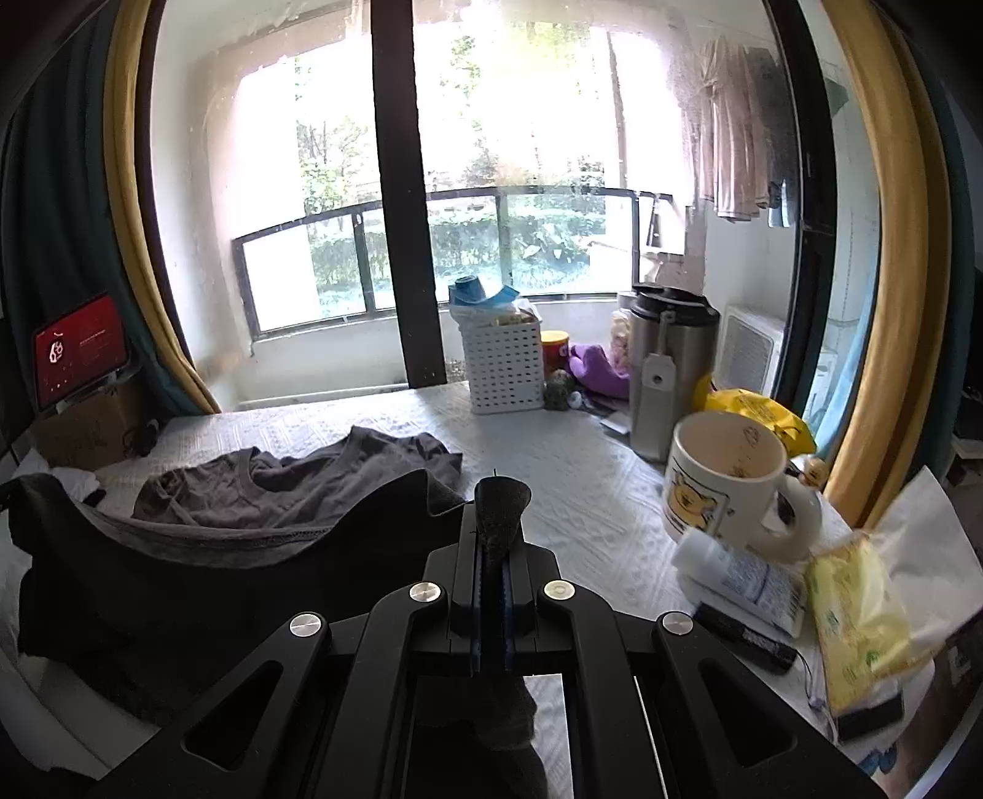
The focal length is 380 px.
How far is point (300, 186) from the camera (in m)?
1.47
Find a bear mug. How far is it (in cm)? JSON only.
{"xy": [730, 486], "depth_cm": 21.4}
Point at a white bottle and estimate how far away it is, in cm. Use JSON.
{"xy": [743, 574], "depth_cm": 20.1}
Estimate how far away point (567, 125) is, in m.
1.48
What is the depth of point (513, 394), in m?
0.47
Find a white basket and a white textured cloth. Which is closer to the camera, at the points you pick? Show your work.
White basket: at (503, 369), depth ≈ 45.3 cm
White textured cloth: at (602, 491), depth ≈ 33.5 cm
Compare the depths: 33.5 < 45.3
Answer: white textured cloth
